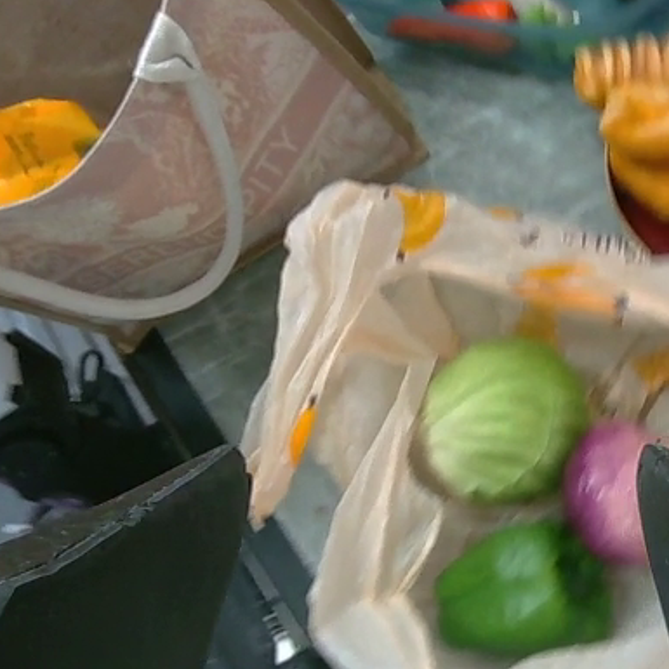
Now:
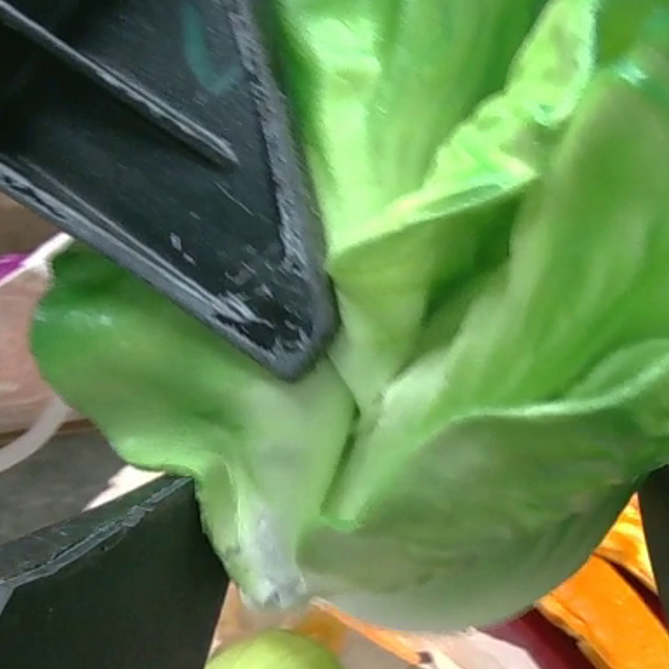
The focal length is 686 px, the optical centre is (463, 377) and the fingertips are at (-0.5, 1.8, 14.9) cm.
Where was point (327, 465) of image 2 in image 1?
out of view
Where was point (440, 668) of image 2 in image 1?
[637, 305]
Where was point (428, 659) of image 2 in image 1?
[624, 301]
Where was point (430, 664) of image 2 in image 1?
[627, 306]
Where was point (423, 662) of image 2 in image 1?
[620, 307]
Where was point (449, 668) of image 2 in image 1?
[646, 303]
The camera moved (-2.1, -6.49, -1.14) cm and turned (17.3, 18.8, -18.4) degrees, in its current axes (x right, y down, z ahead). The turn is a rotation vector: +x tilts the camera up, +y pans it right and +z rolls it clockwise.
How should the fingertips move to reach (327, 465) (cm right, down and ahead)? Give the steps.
Same point in image 1: out of view, so can't triangulate
Estimated depth ≈ 10.9 cm
Right of the camera = (x − centre x) × depth / focal length = (327 − 463) × 10.9 / 686 = -2.2 cm
Down from the camera = (y − centre y) × depth / focal length = (465 − 377) × 10.9 / 686 = 1.4 cm
From the fingertips = (right, down, depth) − fingertips = (-2.2, 1.4, 10.9) − (-0.5, 1.8, 14.9) = (-1.7, -0.4, -4.0) cm
If I closed now, would that point be between the fingertips? no
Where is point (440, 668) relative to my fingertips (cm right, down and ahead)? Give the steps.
Same point in image 1: (637, 305)
Lens distortion: small
Corrected for the turn = (637, 305) rotated by (-17.3, -18.8, 18.4) degrees = (392, 534)
Disparity in y = 534 − 668 = -134 px
Pixels from centre = 534 − 377 = 157 px
Depth = (focal length × move down − pixels from centre × move ahead) / disparity = (686 × (-6.49) − 157 × (-1.14)) / (-134) = (-4452.14 − (-178.98)) / (-134) = -4273.16 / (-134) = 31.9 cm
Right of the camera = (x − centre x) × depth / focal length = (440 − 463) × 31.9 / 686 = -1.1 cm
Down from the camera = (y − centre y) × depth / focal length = (668 − 377) × 31.9 / 686 = 13.5 cm
From the fingertips = (right, down, depth) − fingertips = (-1.1, 13.5, 31.9) − (-0.5, 1.8, 14.9) = (-0.6, 11.7, 17.0) cm
If I closed now, would that point be between the fingertips? no
